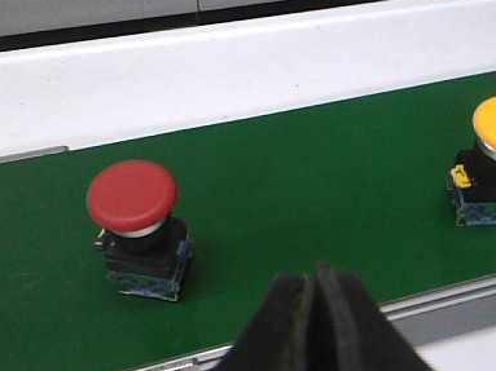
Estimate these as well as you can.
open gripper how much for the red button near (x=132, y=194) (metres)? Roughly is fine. Approx. 0.04 metres.
